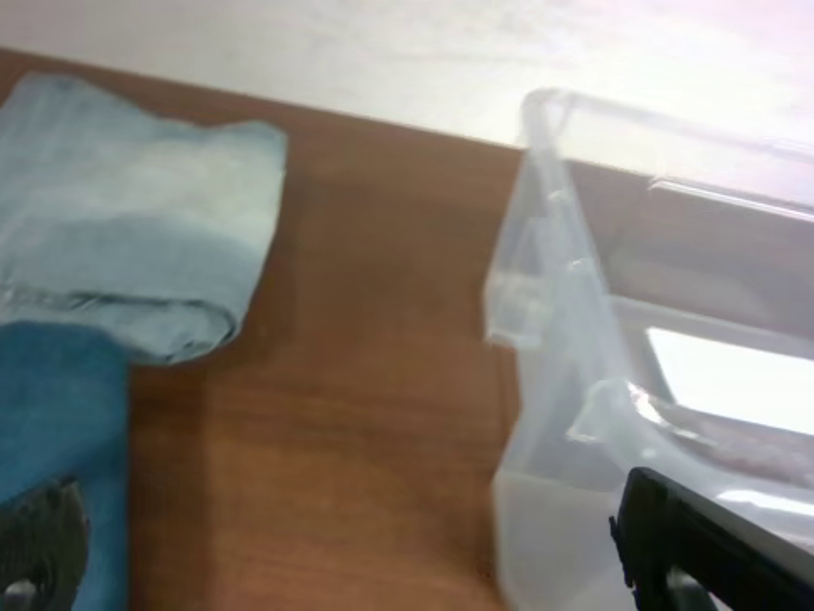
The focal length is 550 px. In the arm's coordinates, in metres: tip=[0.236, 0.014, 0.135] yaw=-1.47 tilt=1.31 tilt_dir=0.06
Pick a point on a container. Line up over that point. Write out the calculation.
Container: pixel (692, 285)
Where the gripper would land: below the image
Offset right in the image ≈ 0.266 m
Offset up in the image ≈ 0.264 m
Image right, in the arm's axes = (cos(yaw), sin(yaw)) = (cos(-1.47), sin(-1.47)) = (0.101, -0.995)
Image up, in the arm's axes = (-sin(yaw), cos(yaw)) = (0.995, 0.101)
Move = offset right × image right + offset up × image up = 0.266 × (0.101, -0.995) + 0.264 × (0.995, 0.101) = (0.290, -0.238) m
New position = tip + move = (0.236, 0.014) + (0.290, -0.238) = (0.526, -0.224) m
Length of the move = √(0.290² + (-0.238)²) = 0.375 m
Lined up already (within 0.02 m)? 0.375 ≥ 0.02, so no
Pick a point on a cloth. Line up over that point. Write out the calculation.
Cloth: pixel (94, 223)
Where the gripper would land: below the image
Offset right in the image ≈ -0.132 m
Offset up in the image ≈ 0.207 m
Image right, in the arm's axes = (cos(yaw), sin(yaw)) = (cos(-1.47), sin(-1.47)) = (0.101, -0.995)
Image up, in the arm's axes = (-sin(yaw), cos(yaw)) = (0.995, 0.101)
Move = offset right × image right + offset up × image up = -0.132 × (0.101, -0.995) + 0.207 × (0.995, 0.101) = (0.193, 0.152) m
New position = tip + move = (0.236, 0.014) + (0.193, 0.152) = (0.429, 0.166) m
Length of the move = √(0.193² + 0.152²) = 0.246 m
Lined up already (within 0.02 m)? 0.246 ≥ 0.02, so no
